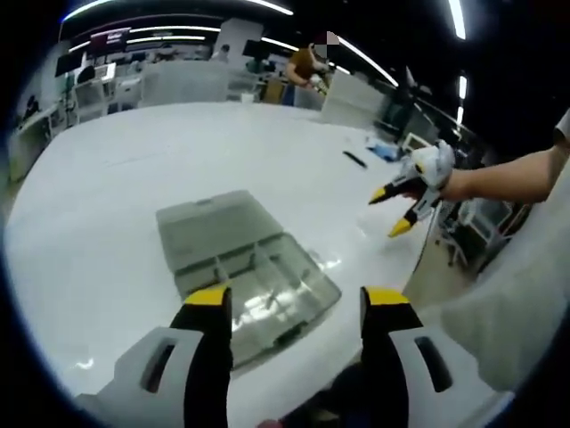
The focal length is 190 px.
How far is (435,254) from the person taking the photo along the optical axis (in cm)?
175.5

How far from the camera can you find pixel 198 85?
2.732 ft

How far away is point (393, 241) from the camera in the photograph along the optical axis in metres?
0.39

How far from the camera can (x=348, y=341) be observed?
0.20 m

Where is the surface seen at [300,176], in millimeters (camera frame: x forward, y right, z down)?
(482, 19, -79)

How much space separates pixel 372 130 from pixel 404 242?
1.46m

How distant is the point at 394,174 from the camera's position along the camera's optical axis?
2.495ft

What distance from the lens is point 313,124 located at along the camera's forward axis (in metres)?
0.97

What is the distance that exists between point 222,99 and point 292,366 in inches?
50.45

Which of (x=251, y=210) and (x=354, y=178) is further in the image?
(x=354, y=178)

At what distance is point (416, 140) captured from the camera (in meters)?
1.01

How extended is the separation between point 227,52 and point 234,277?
163.00 inches

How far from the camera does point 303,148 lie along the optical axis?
0.64 metres

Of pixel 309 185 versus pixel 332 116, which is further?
pixel 332 116

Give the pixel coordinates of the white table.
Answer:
(107, 205)

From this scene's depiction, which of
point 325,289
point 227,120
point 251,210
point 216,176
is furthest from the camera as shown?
point 227,120

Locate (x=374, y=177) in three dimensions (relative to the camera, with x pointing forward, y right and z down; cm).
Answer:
(63.7, 29.4, -10.8)

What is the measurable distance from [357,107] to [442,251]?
6.746 ft
